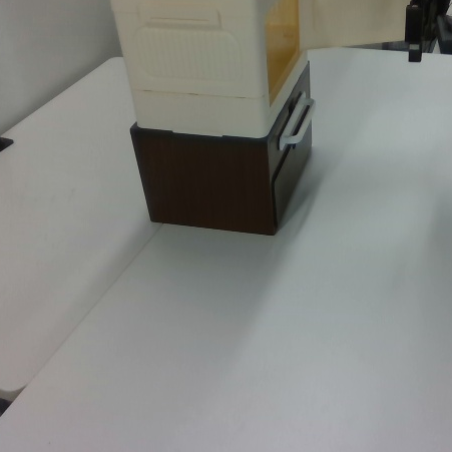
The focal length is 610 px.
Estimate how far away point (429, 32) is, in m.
1.116
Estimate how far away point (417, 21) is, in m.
0.996
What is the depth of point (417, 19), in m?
0.994
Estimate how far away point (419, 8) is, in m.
0.987
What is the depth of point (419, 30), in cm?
100.2
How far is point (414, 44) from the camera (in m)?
1.036
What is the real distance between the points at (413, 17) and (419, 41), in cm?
4.1
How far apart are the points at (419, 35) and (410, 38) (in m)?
0.016
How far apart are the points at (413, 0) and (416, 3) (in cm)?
0.7
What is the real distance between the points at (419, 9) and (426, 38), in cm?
14.6
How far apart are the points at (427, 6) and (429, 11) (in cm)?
0.9
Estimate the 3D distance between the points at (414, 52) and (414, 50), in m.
0.004
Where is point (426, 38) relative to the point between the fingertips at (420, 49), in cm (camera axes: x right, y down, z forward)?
1.8, -2.8, 2.8
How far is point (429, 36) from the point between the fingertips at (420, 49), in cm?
4.4
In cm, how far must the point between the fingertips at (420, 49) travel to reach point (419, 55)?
5.2
